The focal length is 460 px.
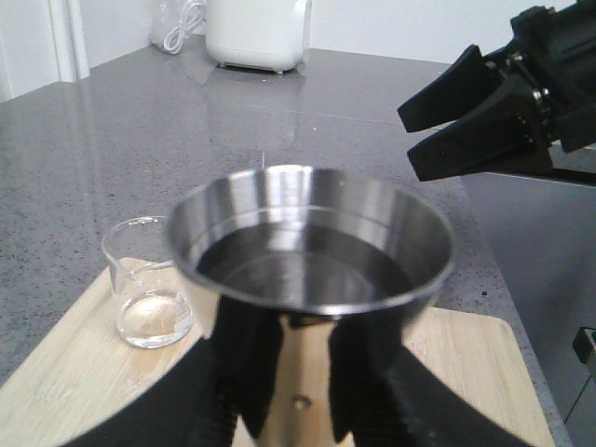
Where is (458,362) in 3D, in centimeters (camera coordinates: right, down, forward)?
(9.4, 9.3, 27.2)

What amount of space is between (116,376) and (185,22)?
3.011ft

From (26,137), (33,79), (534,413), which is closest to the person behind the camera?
(534,413)

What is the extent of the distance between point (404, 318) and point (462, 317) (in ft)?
0.876

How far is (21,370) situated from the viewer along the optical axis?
0.240 metres

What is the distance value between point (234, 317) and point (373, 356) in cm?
2.2

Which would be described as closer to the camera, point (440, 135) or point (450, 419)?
point (450, 419)

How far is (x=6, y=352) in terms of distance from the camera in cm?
27.1

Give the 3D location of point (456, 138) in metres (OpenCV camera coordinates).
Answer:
(0.090, -0.038, 0.262)

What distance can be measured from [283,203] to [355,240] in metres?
0.019

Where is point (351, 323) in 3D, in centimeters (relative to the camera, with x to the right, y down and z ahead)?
(0.7, 1.6, 6.0)

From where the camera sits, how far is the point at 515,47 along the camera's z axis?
0.969ft

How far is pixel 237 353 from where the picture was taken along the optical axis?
0.073 m

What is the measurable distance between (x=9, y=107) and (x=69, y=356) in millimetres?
513

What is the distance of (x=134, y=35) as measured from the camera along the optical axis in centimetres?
98.4

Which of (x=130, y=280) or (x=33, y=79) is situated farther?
(x=33, y=79)

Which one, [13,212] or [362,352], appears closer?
[362,352]

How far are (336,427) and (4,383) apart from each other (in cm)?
24.4

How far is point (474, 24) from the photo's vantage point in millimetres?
1160

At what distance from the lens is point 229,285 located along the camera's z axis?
102mm

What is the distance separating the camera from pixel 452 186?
21.17 inches

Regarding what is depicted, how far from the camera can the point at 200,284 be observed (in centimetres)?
6.6

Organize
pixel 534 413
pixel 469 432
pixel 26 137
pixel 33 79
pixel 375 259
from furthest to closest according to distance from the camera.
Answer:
1. pixel 33 79
2. pixel 26 137
3. pixel 534 413
4. pixel 375 259
5. pixel 469 432
